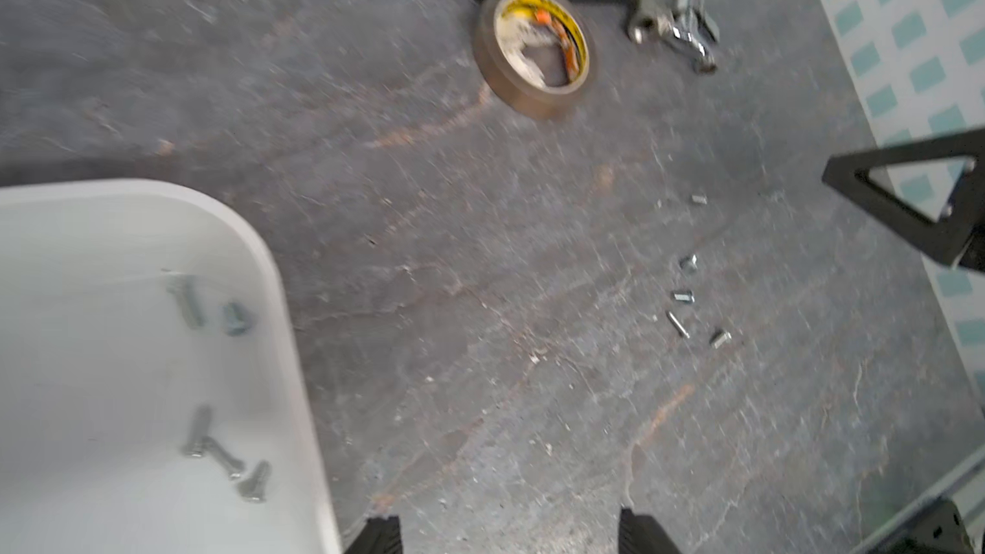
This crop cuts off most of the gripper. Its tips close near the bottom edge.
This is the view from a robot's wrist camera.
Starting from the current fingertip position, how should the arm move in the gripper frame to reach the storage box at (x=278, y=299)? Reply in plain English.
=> Move 9.2 centimetres to the left, 0.8 centimetres up and 9.8 centimetres forward.
